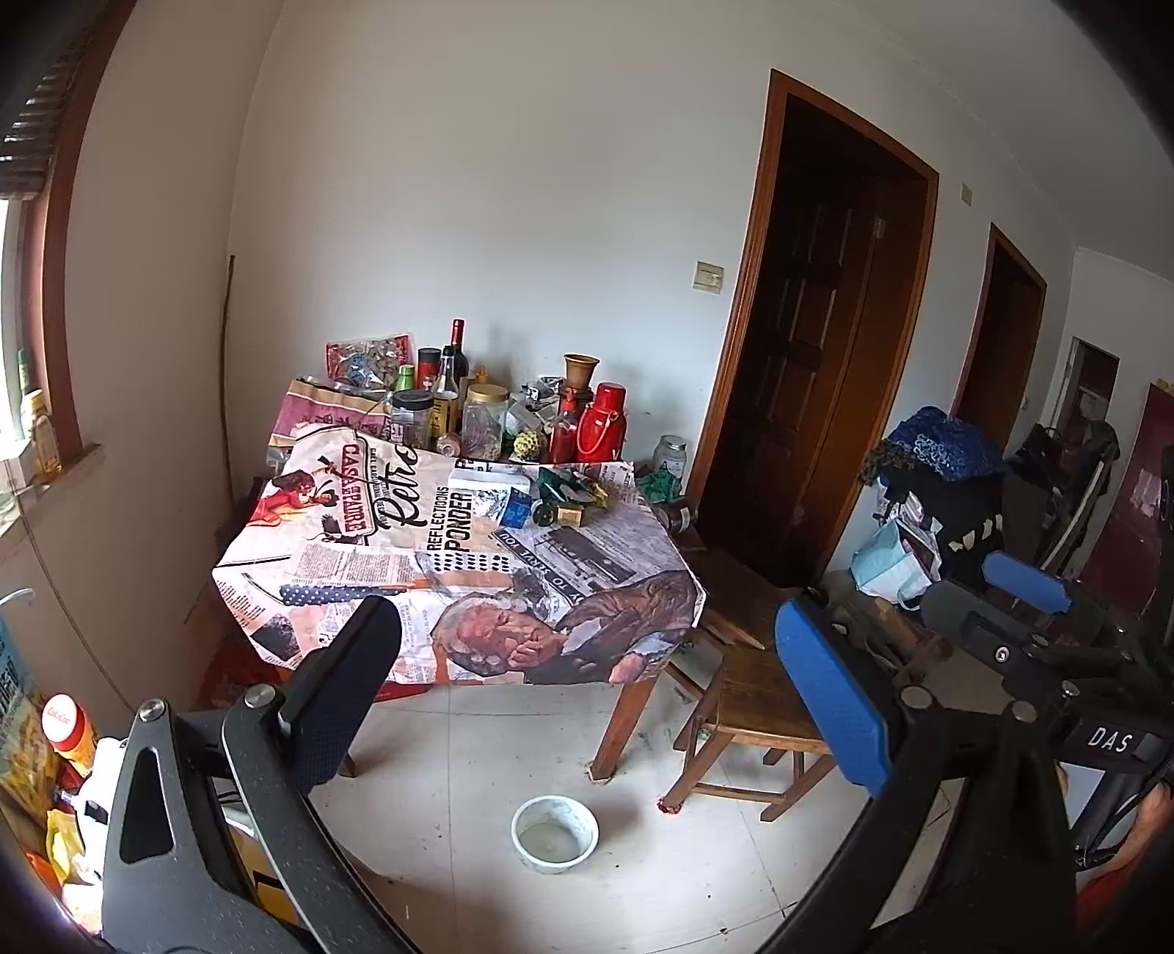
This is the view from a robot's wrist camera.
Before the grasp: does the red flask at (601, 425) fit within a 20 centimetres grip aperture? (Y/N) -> Y.
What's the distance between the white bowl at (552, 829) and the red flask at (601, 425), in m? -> 0.989 metres.
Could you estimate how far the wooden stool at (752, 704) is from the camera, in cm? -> 80.5 centimetres.
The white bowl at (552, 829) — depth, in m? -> 0.845 metres.
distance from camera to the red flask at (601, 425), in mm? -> 979 millimetres.
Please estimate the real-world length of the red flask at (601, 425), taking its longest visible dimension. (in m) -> 0.172 metres.
